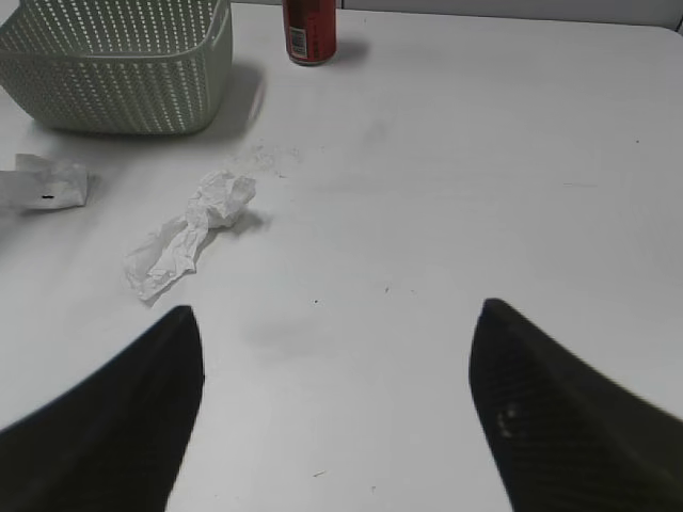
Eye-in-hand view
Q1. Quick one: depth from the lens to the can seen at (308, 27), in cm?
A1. roughly 52.7 centimeters

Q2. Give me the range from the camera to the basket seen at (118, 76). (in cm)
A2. roughly 41.8 centimeters

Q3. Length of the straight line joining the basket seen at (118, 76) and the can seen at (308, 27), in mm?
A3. roughly 198 millimeters

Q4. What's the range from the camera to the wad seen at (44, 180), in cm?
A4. roughly 44.0 centimeters

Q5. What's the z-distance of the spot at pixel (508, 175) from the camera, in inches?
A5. roughly 18.1 inches

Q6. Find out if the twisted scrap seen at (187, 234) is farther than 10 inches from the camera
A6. yes

